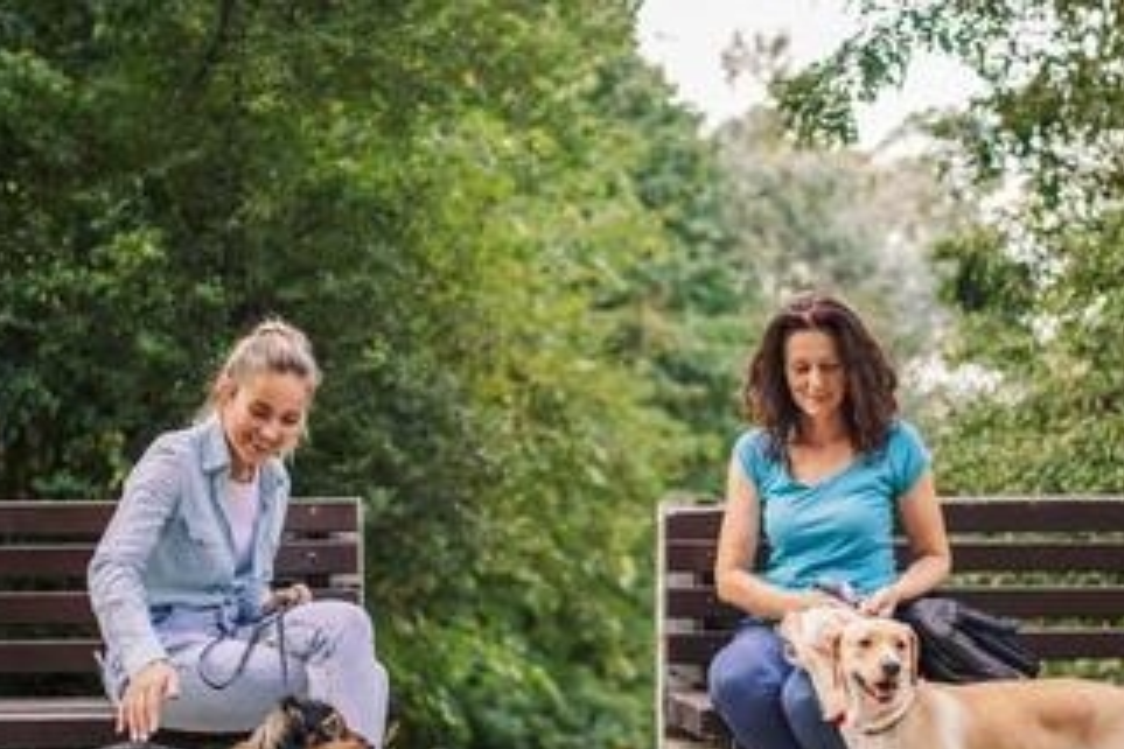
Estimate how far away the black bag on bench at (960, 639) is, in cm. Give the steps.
Opposite edges: (897, 609), (1040, 671)
Actual size ≈ 41.8 cm
Apparent size = √((1040 - 897)² + (671 - 609)²) = 156 px
Focal length ≈ 2060 px
Distance = focal length × actual size / apparent size = 2060 × 41.8 / 156 = 552.0 cm
